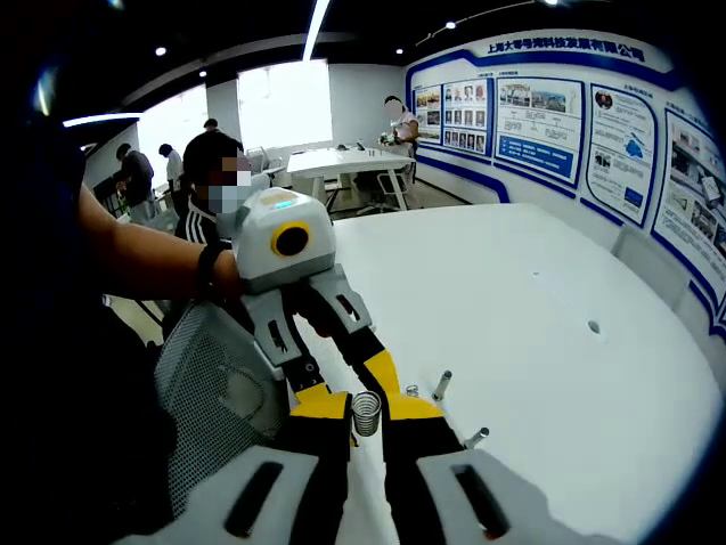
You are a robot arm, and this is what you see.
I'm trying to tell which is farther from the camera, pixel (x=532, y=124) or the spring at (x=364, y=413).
Pixel (x=532, y=124)
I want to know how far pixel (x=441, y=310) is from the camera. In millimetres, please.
418 mm
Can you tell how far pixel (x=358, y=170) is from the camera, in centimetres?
205 cm
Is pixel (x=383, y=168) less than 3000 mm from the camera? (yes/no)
Yes
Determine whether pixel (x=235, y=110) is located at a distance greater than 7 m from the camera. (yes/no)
No
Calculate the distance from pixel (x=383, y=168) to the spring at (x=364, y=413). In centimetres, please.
223 cm
